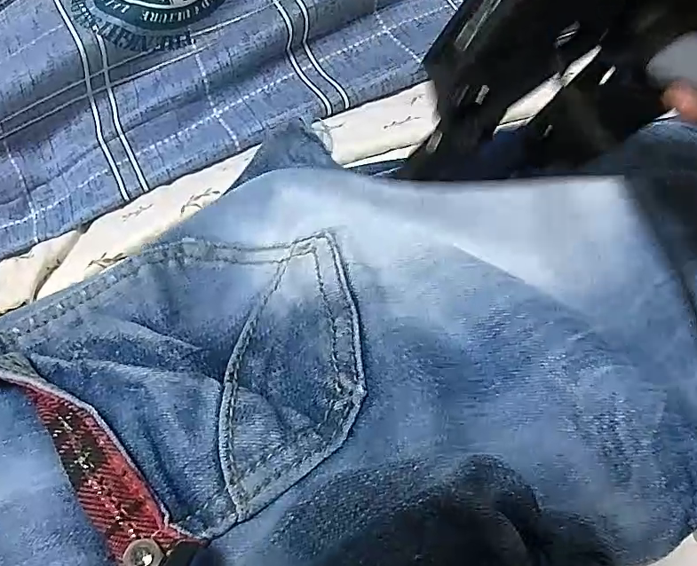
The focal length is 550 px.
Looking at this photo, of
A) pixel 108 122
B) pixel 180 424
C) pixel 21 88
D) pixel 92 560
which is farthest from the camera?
pixel 108 122

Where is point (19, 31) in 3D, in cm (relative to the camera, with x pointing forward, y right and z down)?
(34.2, -25.3, -21.6)

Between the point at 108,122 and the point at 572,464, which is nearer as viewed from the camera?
the point at 572,464

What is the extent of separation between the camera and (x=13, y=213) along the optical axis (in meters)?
0.350

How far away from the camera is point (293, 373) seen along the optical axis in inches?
5.89

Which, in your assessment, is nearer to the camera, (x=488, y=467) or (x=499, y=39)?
(x=488, y=467)

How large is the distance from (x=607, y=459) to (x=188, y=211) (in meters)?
0.274

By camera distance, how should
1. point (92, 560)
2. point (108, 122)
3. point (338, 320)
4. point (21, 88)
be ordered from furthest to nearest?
point (108, 122) > point (21, 88) > point (338, 320) > point (92, 560)

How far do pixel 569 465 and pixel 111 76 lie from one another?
396 mm

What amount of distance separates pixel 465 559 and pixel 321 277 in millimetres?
102

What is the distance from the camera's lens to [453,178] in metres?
0.208

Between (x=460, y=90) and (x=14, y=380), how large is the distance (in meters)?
0.163

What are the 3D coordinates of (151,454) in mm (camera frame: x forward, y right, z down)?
(127, -51, 42)

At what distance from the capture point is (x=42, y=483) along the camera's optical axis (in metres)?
0.117

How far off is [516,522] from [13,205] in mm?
393

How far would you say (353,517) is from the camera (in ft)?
0.362

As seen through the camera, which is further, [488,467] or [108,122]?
[108,122]

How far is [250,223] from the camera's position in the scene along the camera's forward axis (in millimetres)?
203

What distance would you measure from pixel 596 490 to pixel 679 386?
0.167 feet

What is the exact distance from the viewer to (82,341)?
162 mm

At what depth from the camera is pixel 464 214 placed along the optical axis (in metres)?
0.192

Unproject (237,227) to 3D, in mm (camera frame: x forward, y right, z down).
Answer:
(204, -42, -22)

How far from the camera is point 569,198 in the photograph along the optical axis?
7.50 inches
